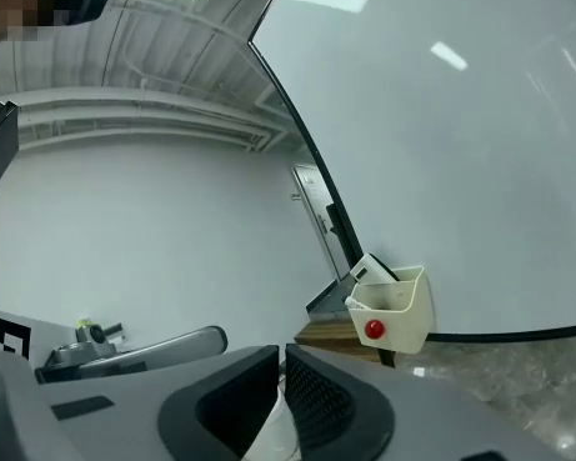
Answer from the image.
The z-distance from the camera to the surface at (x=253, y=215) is 201 cm.
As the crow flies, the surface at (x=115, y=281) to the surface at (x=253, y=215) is 140 cm.
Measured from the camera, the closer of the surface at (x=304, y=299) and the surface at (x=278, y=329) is the surface at (x=278, y=329).
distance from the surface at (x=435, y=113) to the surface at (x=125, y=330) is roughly 156 cm
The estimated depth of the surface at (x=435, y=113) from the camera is 21 cm.
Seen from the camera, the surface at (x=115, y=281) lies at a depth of 91 cm.
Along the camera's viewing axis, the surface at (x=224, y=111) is 161 cm out.
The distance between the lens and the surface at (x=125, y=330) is 83 cm.
